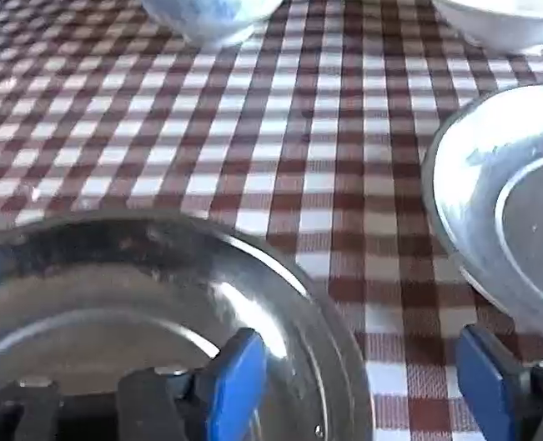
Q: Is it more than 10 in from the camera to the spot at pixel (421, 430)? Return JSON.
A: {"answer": false}
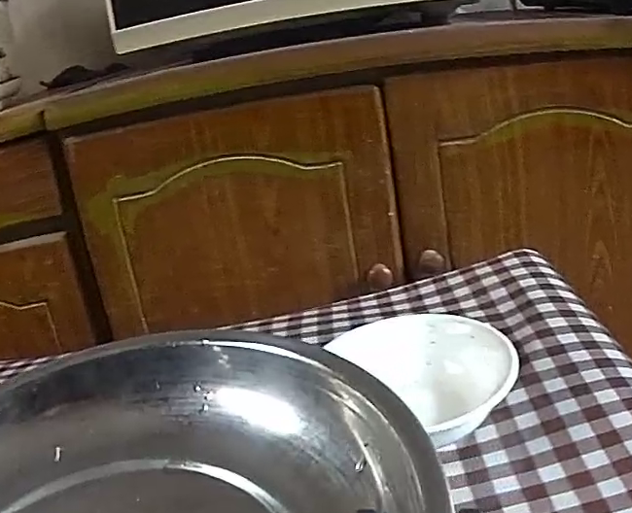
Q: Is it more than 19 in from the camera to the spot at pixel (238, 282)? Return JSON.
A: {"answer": true}
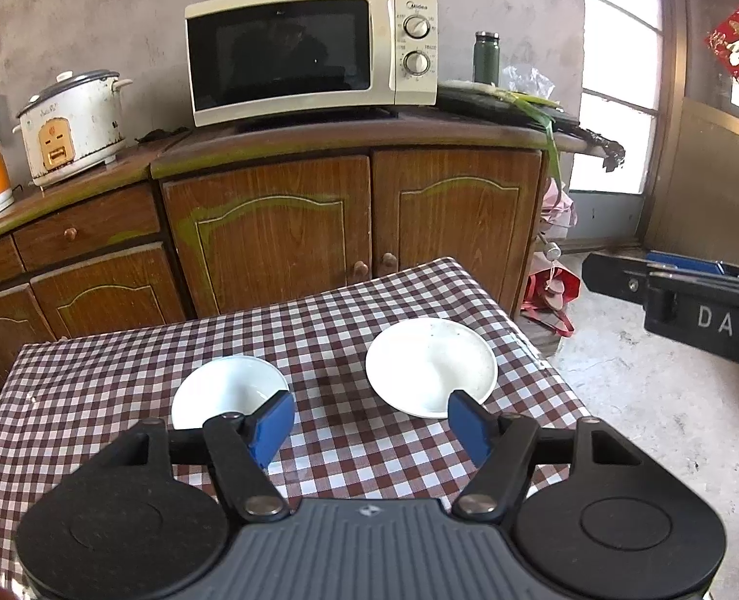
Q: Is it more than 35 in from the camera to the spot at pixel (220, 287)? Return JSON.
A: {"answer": false}
